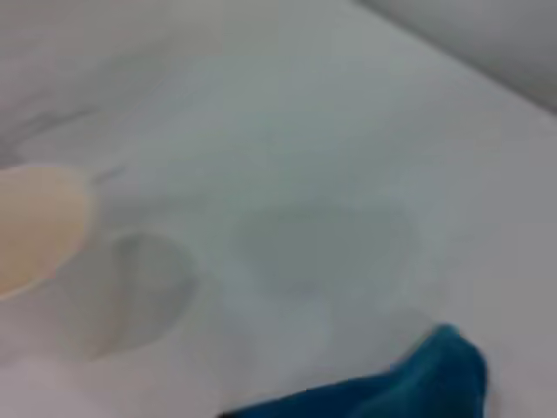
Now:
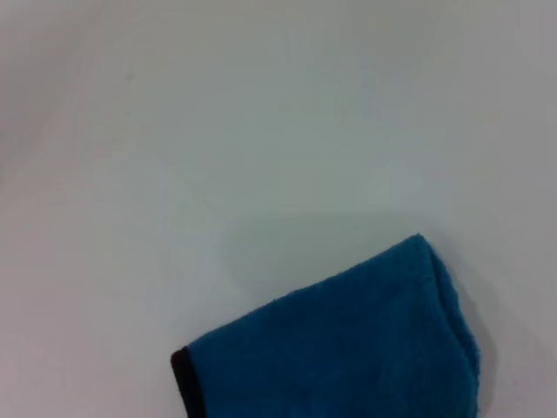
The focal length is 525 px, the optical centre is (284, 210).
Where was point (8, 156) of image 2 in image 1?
[311, 361]
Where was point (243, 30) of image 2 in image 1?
out of view
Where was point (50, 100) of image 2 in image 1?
[374, 298]
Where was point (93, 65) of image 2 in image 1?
[436, 272]
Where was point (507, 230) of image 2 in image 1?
out of view
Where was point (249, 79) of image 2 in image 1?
out of view
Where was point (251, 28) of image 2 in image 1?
out of view
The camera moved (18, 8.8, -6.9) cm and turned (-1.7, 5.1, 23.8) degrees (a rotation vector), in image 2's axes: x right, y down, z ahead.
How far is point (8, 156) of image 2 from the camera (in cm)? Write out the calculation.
In image 1: (311, 361)
Lens distortion: small
Without the rotation = (311, 361) rotated by (1.7, -5.1, -23.8) degrees = (320, 330)
Shift in x = 320 - 8 = 312 px
Pixels from centre = 320 - 284 = 36 px
Depth = (focal length * move right - pixels from centre * move ahead) / shift = (525 * 18 - 36 * (-6.9)) / 312 = (9450 - (-248.4)) / 312 = 9698.4 / 312 = 31.1 cm
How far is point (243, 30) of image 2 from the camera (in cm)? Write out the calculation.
In image 1: out of view, so can't triangulate
Depth by eye: about 32.7 cm
